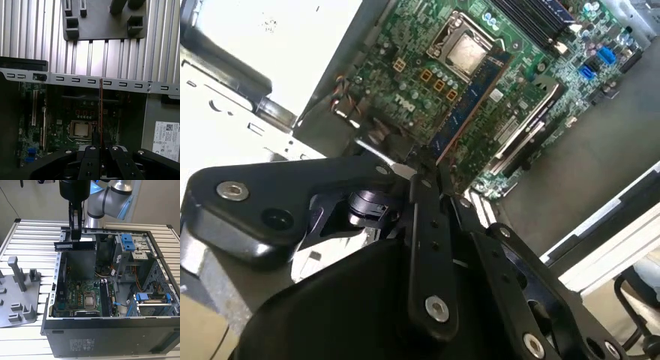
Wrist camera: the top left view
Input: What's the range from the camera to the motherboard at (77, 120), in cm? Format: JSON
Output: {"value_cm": 36.7}
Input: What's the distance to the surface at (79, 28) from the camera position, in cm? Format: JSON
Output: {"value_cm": 36.5}
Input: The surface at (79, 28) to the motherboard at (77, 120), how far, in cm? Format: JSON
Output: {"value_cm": 22.4}
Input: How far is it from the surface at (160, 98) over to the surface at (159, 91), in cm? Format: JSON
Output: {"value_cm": 2.1}
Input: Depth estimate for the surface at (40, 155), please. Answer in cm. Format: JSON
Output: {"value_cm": 37.2}
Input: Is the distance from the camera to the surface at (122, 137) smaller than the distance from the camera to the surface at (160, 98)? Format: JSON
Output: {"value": false}
